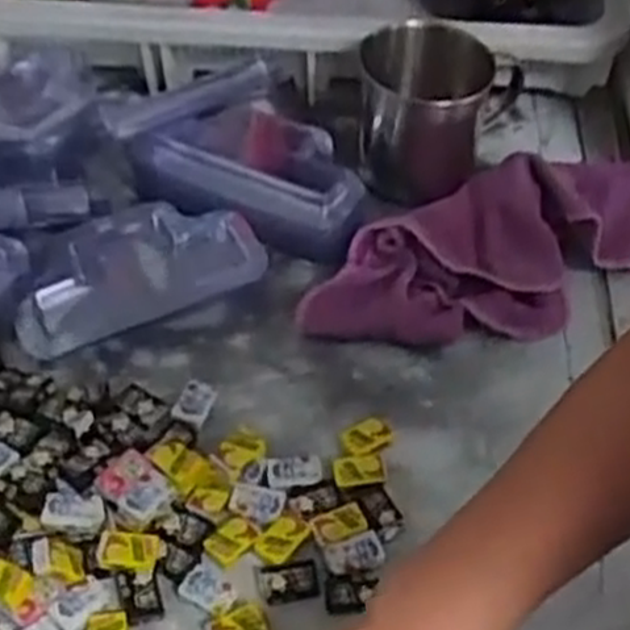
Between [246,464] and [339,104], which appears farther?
[339,104]

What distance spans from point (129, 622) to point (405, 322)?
0.23 m

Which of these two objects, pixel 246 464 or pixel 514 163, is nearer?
pixel 246 464

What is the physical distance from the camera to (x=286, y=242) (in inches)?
24.61

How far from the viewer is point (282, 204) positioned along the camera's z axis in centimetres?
61.9

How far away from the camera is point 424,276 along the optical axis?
604mm

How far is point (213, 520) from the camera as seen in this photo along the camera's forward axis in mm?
505

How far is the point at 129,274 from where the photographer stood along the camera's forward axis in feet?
2.03

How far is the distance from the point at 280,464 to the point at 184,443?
0.164ft

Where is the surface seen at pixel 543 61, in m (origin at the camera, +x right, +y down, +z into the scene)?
(0.149, -0.163, 0.675)

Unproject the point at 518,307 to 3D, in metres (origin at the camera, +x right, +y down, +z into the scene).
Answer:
(0.118, -0.004, 0.591)

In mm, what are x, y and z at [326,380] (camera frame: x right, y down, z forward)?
(7, 37, 571)

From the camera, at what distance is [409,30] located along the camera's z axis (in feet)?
2.13

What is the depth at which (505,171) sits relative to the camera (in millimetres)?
622

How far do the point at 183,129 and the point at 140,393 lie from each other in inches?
7.21

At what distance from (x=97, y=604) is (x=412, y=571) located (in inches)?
6.33

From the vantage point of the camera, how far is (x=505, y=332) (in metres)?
0.59

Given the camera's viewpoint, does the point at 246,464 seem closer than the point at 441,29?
Yes

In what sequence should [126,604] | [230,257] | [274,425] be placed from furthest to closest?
[230,257]
[274,425]
[126,604]

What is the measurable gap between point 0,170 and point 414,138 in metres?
0.25

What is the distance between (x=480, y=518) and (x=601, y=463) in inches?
2.12

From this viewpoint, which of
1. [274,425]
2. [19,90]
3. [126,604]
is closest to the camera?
[126,604]

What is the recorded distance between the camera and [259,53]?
694 millimetres
